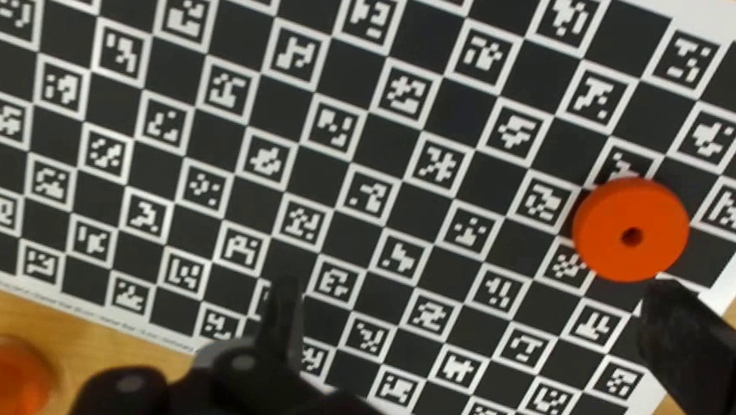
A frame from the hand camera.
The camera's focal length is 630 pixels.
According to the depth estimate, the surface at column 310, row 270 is 25.0 cm from the camera.
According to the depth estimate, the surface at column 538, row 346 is 25.2 cm from the camera.
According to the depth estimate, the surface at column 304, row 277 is 25.1 cm from the camera.
